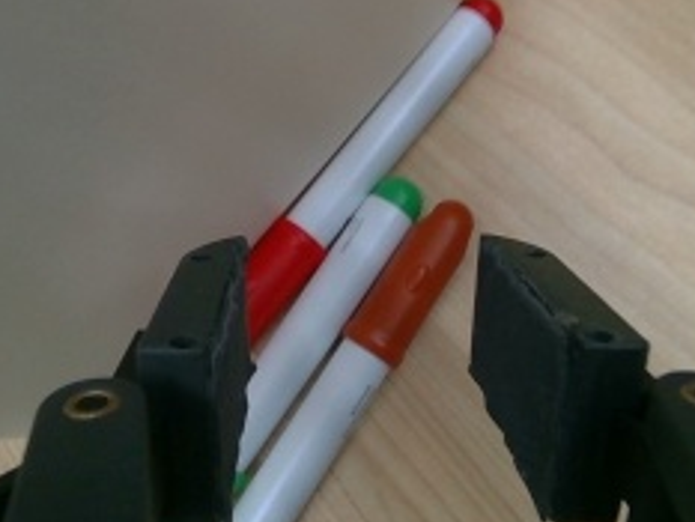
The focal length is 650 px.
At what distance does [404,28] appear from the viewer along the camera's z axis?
167 mm

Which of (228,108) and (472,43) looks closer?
(228,108)

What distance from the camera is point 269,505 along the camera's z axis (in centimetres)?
16.1

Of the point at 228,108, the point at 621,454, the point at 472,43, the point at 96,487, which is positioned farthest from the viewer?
the point at 472,43

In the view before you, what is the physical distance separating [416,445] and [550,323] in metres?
0.104

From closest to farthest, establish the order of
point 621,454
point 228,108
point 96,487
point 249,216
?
point 96,487, point 621,454, point 228,108, point 249,216

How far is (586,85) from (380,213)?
0.076 metres

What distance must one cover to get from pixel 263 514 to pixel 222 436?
0.093m

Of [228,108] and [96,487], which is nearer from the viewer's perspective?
[96,487]

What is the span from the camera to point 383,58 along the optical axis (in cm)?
16.8

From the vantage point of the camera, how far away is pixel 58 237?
11.2 centimetres

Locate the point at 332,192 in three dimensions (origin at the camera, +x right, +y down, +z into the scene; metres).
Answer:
(-0.004, -0.019, 0.177)

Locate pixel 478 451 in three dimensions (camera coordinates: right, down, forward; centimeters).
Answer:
(3.4, 5.0, 17.3)

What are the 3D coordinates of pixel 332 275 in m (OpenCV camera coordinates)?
(-0.004, 0.004, 0.172)

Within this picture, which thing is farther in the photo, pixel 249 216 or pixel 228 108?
pixel 249 216

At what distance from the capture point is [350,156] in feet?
0.586

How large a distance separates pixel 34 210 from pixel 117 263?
0.029 metres

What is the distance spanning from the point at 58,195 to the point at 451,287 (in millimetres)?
111

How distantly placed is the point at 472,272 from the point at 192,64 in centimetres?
10.2

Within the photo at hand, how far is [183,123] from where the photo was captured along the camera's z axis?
0.395ft

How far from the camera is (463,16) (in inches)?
7.31

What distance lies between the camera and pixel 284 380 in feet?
0.551

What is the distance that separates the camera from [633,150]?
18.8 cm
